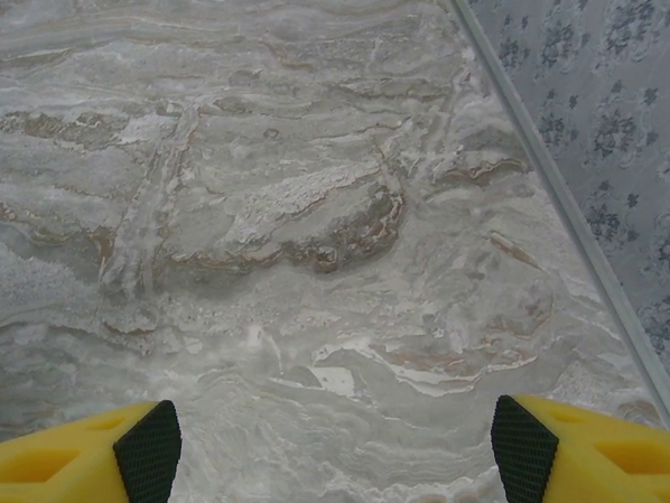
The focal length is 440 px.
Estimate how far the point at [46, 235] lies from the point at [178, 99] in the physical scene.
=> Approximately 17.7 cm.
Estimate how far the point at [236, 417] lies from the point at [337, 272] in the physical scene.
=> Approximately 13.4 cm.
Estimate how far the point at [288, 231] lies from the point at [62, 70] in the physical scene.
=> Approximately 30.1 cm.
